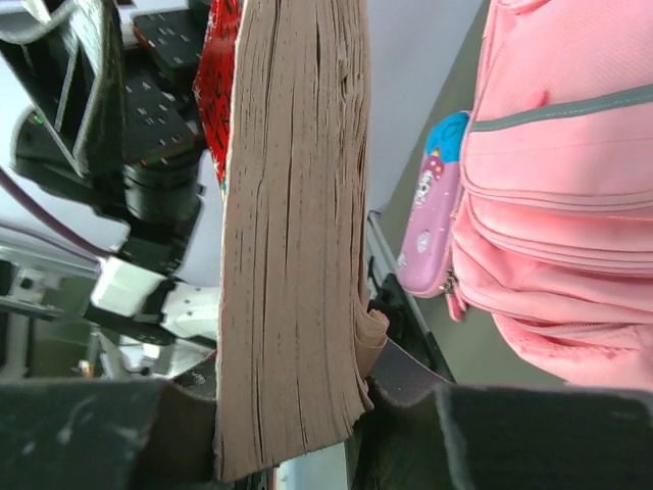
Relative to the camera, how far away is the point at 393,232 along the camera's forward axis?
66.5 cm

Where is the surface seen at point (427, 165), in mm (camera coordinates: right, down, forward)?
(125, -103, 498)

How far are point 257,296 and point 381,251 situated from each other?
0.611 m

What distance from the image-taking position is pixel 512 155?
27.6 cm

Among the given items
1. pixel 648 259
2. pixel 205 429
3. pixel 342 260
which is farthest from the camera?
pixel 648 259

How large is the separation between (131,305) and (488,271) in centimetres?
41.8

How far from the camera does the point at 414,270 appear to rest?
46.6cm

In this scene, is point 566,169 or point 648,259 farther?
point 566,169

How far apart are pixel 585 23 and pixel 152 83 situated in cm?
26.2

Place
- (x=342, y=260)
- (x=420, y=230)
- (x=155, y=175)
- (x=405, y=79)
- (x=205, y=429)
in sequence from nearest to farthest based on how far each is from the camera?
(x=205, y=429), (x=342, y=260), (x=155, y=175), (x=420, y=230), (x=405, y=79)

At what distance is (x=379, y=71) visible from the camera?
25.66 inches

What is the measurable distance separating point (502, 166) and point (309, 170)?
24.3cm

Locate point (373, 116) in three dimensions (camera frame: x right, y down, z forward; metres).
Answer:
(0.082, -0.226, 0.686)

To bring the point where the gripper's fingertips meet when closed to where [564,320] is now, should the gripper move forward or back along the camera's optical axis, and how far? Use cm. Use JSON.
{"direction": "forward", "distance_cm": 6.3}

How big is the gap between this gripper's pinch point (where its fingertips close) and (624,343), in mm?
149

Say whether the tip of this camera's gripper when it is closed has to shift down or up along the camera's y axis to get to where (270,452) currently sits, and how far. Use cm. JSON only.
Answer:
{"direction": "down", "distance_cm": 1.8}

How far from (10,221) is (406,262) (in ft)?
2.410

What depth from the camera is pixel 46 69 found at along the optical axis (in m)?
0.192

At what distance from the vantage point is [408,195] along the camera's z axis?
645mm

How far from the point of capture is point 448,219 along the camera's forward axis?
437 mm

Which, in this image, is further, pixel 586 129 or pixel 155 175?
pixel 155 175

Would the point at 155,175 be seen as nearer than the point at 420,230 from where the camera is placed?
Yes

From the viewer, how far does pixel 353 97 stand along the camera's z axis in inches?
3.51

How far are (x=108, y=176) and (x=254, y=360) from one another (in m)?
0.279

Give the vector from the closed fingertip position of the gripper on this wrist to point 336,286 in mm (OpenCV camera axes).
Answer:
(6, -12, -66)

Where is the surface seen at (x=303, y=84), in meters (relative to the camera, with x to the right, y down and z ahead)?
(-0.005, -0.034, 0.082)

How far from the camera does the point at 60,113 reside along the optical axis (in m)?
0.180
